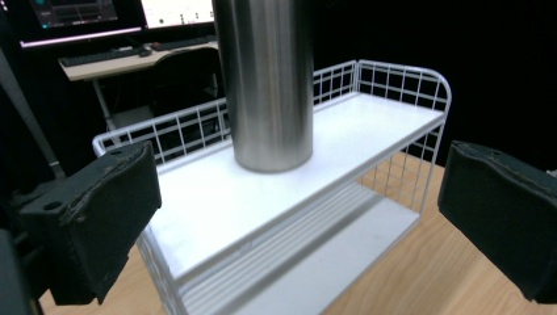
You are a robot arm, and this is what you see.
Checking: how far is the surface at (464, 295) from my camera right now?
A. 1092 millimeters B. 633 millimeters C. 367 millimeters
C

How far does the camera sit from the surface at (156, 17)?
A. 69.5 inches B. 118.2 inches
A

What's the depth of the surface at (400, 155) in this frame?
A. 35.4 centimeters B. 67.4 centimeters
B

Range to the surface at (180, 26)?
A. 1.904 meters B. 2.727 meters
A

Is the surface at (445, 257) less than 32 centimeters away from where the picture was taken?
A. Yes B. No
B

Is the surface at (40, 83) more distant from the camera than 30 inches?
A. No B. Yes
B

